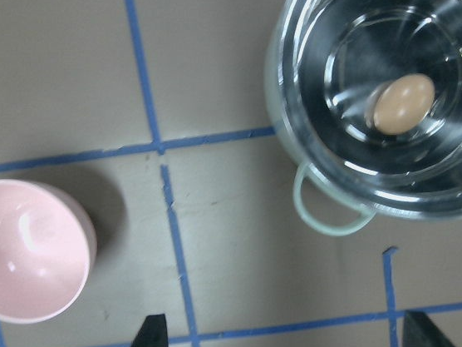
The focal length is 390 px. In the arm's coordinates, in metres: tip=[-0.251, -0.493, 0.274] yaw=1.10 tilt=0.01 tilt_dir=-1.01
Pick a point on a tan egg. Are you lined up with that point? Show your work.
Tan egg: pixel (404, 103)
Spot straight below the gripper: (266, 205)
Gap right in the image ≈ 0.125 m
Gap up in the image ≈ 0.104 m
Image right, in the arm's axes = (cos(yaw), sin(yaw)) = (cos(1.10), sin(1.10)) = (0.454, 0.891)
Image up, in the arm's axes = (-sin(yaw), cos(yaw)) = (-0.891, 0.454)
Move = gap right × image right + gap up × image up = 0.125 × (0.454, 0.891) + 0.104 × (-0.891, 0.454) = (-0.036, 0.159) m
New position = tip + move = (-0.251, -0.493) + (-0.036, 0.159) = (-0.287, -0.334) m
Distance to move = √((-0.036)² + 0.159²) = 0.163 m
Lined up (within 0.02 m)? 0.163 ≥ 0.02, so no
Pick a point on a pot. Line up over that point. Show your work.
Pot: pixel (346, 39)
Spot straight below the gripper: (266, 205)
Gap right in the image ≈ 0.079 m
Gap up in the image ≈ 0.167 m
Image right, in the arm's axes = (cos(yaw), sin(yaw)) = (cos(1.10), sin(1.10)) = (0.454, 0.891)
Image up, in the arm's axes = (-sin(yaw), cos(yaw)) = (-0.891, 0.454)
Move = gap right × image right + gap up × image up = 0.079 × (0.454, 0.891) + 0.167 × (-0.891, 0.454) = (-0.113, 0.146) m
New position = tip + move = (-0.251, -0.493) + (-0.113, 0.146) = (-0.364, -0.347) m
Distance to move = √((-0.113)² + 0.146²) = 0.185 m
Lined up before moving (within 0.02 m)? 0.185 ≥ 0.02, so no
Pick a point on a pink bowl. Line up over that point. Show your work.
Pink bowl: pixel (40, 243)
Spot straight below the gripper: (266, 205)
Gap right in the image ≈ -0.258 m
Gap up in the image ≈ -0.036 m
Image right, in the arm's axes = (cos(yaw), sin(yaw)) = (cos(1.10), sin(1.10)) = (0.454, 0.891)
Image up, in the arm's axes = (-sin(yaw), cos(yaw)) = (-0.891, 0.454)
Move = gap right × image right + gap up × image up = -0.258 × (0.454, 0.891) + (-0.036) × (-0.891, 0.454) = (-0.085, -0.246) m
New position = tip + move = (-0.251, -0.493) + (-0.085, -0.246) = (-0.336, -0.739) m
Distance to move = √((-0.085)² + (-0.246)²) = 0.260 m
Lined up before moving (within 0.02 m)? 0.260 ≥ 0.02, so no
